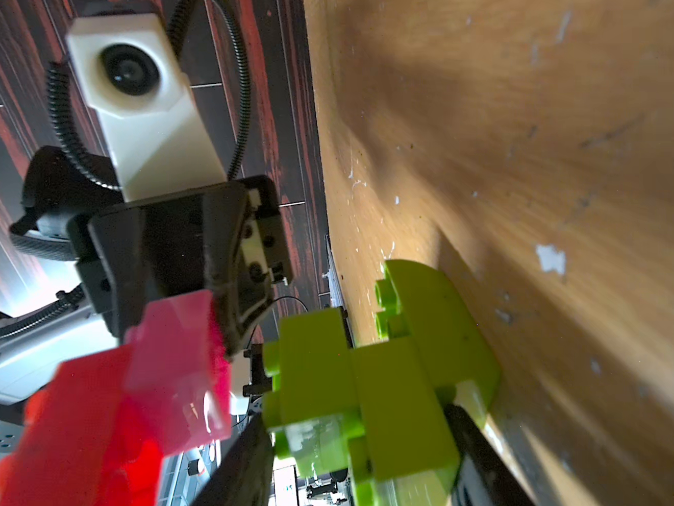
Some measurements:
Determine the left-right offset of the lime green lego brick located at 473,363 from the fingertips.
right by 31 mm
